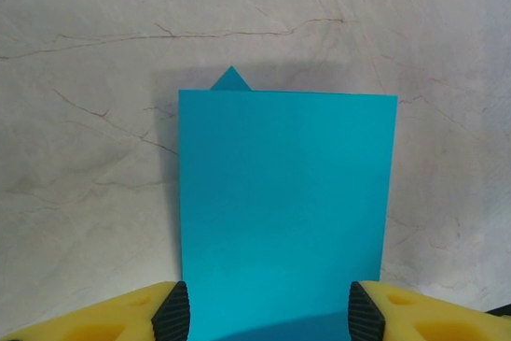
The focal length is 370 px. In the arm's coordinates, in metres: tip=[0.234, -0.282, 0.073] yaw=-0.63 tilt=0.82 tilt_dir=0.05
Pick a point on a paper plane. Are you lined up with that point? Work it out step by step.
Paper plane: at (284, 217)
Where the gripper would land if it went straight down: (172, 260)
Gap right in the image ≈ 0.039 m
Gap up in the image ≈ 0.015 m
Image right, in the arm's axes = (cos(yaw), sin(yaw)) = (cos(-0.63), sin(-0.63)) = (0.808, -0.589)
Image up, in the arm's axes = (-sin(yaw), cos(yaw)) = (0.589, 0.808)
Move = gap right * image right + gap up * image up = 0.039 * (0.808, -0.589) + 0.015 * (0.589, 0.808) = (0.040, -0.011) m
Goal = tip + move = (0.234, -0.282) + (0.040, -0.011) = (0.274, -0.293) m
Length of the move = sqrt(0.040^2 + (-0.011)^2) = 0.041 m
Lined up (within 0.02 m)? 0.041 >= 0.02, so no
